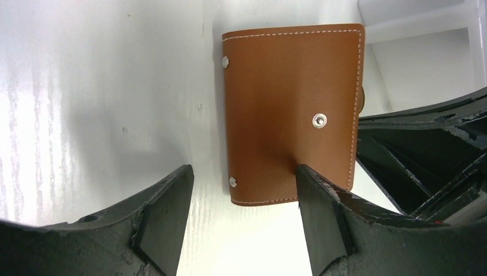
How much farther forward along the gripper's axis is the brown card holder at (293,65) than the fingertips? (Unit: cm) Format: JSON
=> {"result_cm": 4}
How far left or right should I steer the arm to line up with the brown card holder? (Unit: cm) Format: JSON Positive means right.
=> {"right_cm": 3}
